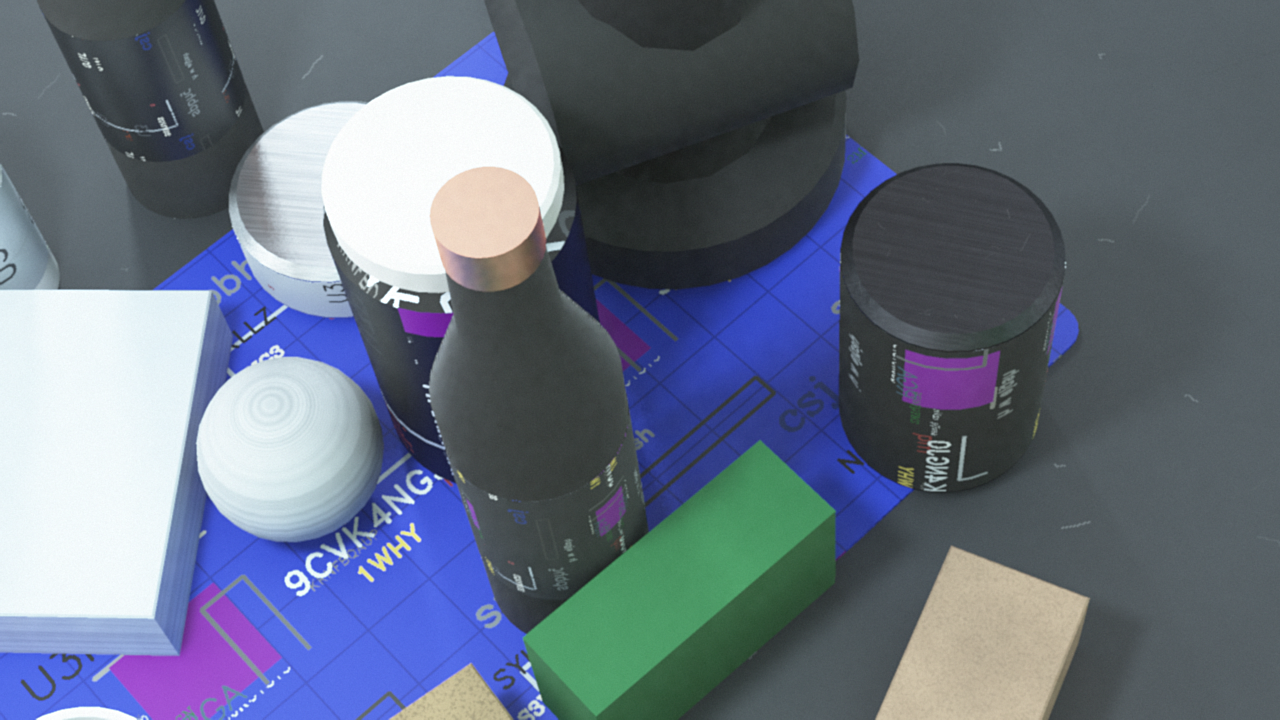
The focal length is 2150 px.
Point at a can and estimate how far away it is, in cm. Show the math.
Pixel: (946, 324)
Edge pixels: (839, 325), (1054, 330)
Span in pixels = sqrt((1054 - 839)^2 + (330 - 325)^2) = 215 px
True span ≈ 7.1 cm
Distance = focal length * true span / span in pixels = 2150 * 7.1 / 215 = 71.0 cm
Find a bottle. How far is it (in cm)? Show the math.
Pixel: (528, 403)
Edge pixels: (436, 421), (620, 362)
Span in pixels = sqrt((620 - 436)^2 + (421 - 362)^2) = 193 px
True span ≈ 5.9 cm
Distance = focal length * true span / span in pixels = 2150 * 5.9 / 193 = 65.7 cm
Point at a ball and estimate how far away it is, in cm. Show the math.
Pixel: (290, 449)
Edge pixels: (197, 449), (383, 449)
Span in pixels = 383 - 197 = 186 px
True span ≈ 6.5 cm
Distance = focal length * true span / span in pixels = 2150 * 6.5 / 186 = 75.1 cm
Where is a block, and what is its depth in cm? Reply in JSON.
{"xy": [689, 598], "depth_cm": 70.7}
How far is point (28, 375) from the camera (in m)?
0.797
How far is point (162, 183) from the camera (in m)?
0.852
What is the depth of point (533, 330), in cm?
61.0
